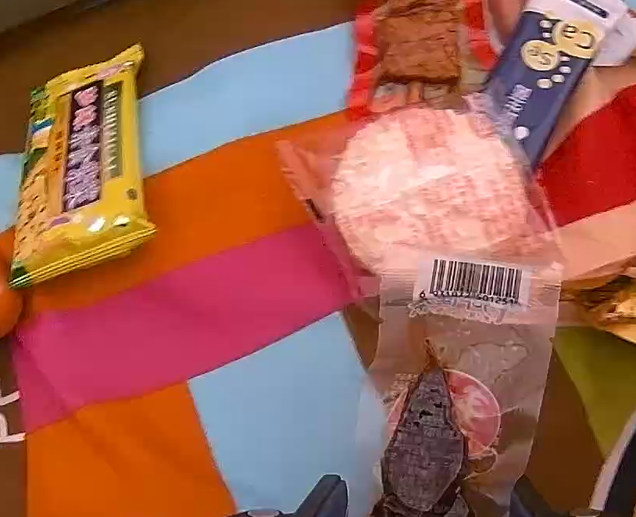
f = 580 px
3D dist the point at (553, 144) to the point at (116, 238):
17.8 centimetres
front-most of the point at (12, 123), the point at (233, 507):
The point at (233, 507)
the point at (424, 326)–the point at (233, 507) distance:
8.4 centimetres
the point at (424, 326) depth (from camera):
15.6 centimetres
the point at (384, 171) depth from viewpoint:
20.9 centimetres
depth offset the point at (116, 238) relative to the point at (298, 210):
-3.6 centimetres
